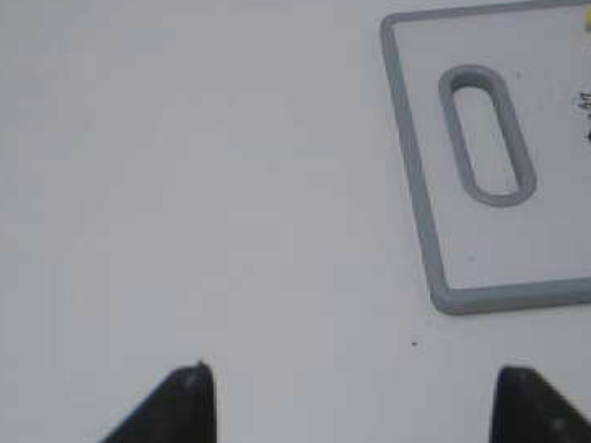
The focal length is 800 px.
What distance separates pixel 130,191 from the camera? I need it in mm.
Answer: 457
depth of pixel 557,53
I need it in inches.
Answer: 19.3
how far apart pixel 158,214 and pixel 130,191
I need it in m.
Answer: 0.025
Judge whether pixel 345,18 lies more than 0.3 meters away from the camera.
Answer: Yes
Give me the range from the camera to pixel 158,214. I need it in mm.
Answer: 445
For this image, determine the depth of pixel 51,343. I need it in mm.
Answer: 398
